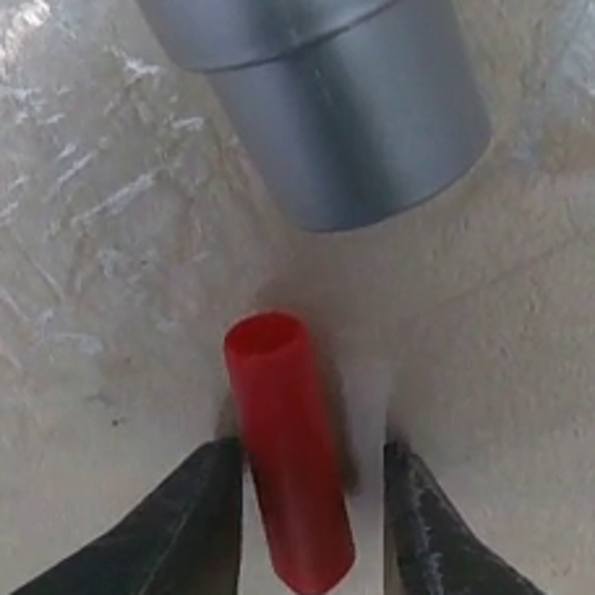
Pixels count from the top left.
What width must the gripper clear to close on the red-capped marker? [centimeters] 1.1
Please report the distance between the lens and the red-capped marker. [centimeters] 12.8
